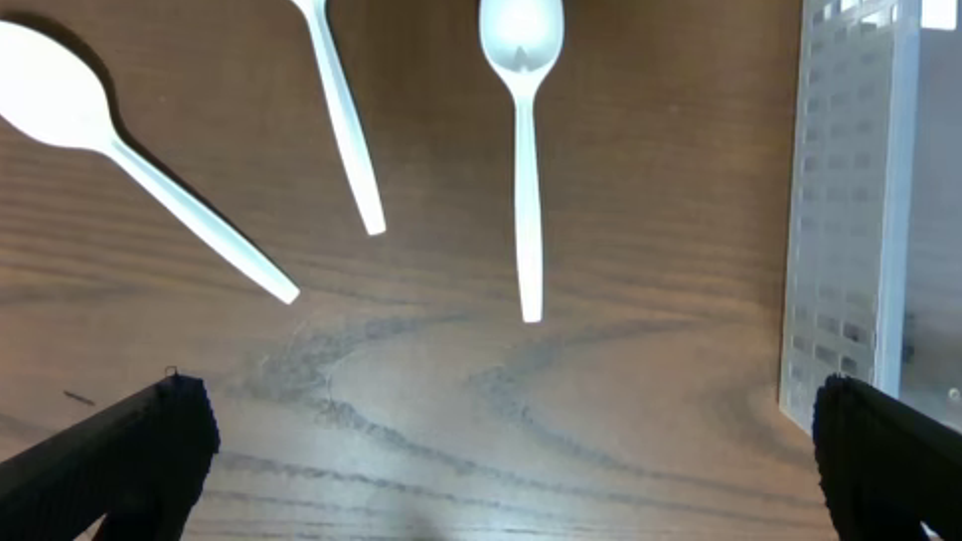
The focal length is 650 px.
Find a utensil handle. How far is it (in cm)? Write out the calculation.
Position in the image: (203, 221)
Endpoints: (111, 145), (294, 298)
Span in pixels = sqrt((294 - 111)^2 + (298 - 145)^2) = 239 px
Actual span ≈ 10.2 cm
Depth = focal length * actual span / span in pixels = 650 * 10.2 / 239 = 27.7 cm
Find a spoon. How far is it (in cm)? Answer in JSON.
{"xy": [38, 84], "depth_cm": 26.8}
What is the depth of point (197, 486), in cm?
9.4
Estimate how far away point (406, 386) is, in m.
0.291
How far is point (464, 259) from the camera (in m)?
0.294
